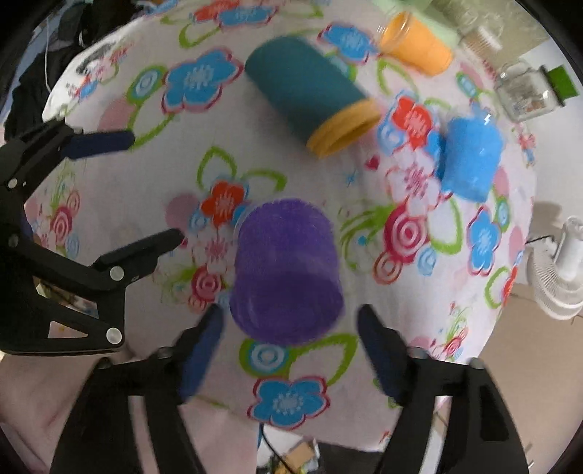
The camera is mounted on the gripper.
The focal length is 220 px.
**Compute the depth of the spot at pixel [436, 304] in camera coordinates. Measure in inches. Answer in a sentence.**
The spot at pixel [436, 304] has a depth from the camera of 7.9 inches.

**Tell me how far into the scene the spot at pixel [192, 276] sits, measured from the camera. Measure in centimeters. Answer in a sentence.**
The distance from the camera to the spot at pixel [192, 276] is 18.1 centimeters.

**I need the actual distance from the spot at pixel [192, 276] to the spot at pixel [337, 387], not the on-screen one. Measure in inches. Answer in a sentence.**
As the crow flies, the spot at pixel [192, 276] to the spot at pixel [337, 387] is 7.2 inches.

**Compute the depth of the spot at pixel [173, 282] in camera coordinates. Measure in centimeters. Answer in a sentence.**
The spot at pixel [173, 282] has a depth from the camera of 18.1 centimeters.

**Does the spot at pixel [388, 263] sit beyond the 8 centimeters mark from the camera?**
Yes

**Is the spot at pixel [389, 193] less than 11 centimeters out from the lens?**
No

